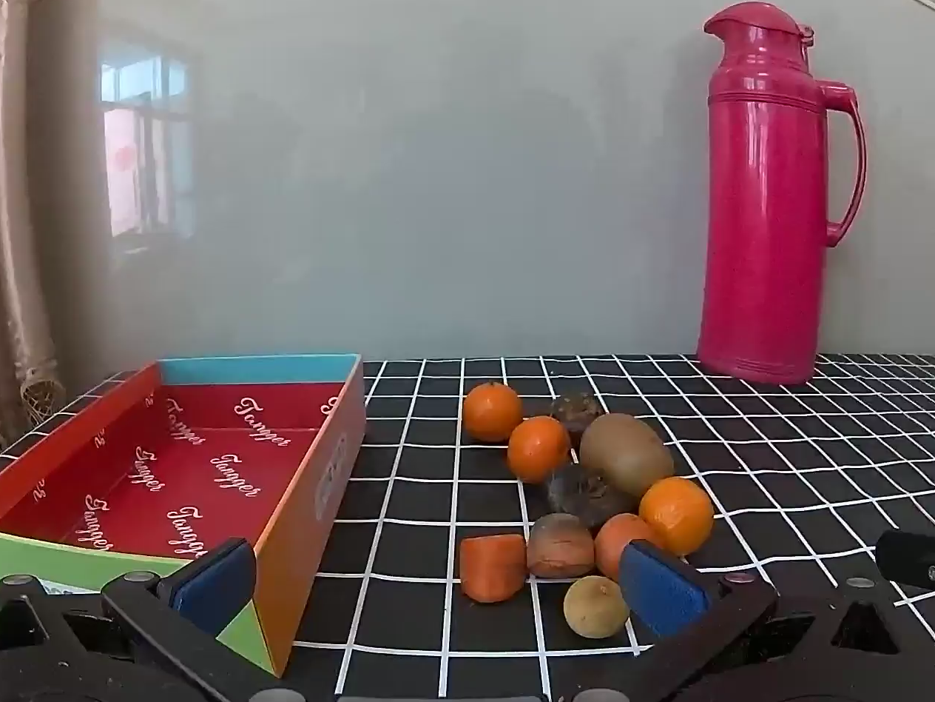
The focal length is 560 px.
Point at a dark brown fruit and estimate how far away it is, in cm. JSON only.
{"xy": [561, 549], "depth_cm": 23.3}
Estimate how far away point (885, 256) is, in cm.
53.1
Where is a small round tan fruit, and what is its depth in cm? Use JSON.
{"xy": [594, 609], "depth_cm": 20.6}
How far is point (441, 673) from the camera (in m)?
0.200
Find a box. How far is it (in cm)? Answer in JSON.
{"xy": [200, 452], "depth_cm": 37.2}
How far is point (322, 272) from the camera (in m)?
0.575
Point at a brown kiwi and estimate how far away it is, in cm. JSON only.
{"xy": [618, 446], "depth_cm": 29.1}
